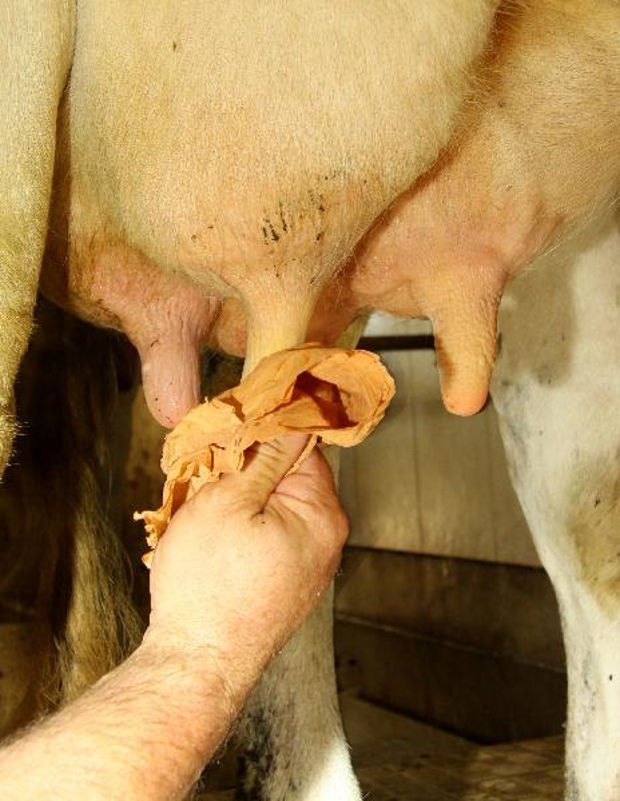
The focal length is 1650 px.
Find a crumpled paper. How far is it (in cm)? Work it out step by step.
Position in the image: (267, 415)
Edges: (134, 514), (380, 362)
Size in pixels = √((380 - 134)² + (514 - 362)²) = 289 px
True size ≈ 16.5 cm
Depth = focal length × true size / size in pixels = 1650 × 16.5 / 289 = 94.2 cm
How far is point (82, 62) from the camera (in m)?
0.938
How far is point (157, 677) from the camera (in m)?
0.872
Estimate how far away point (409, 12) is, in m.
0.896
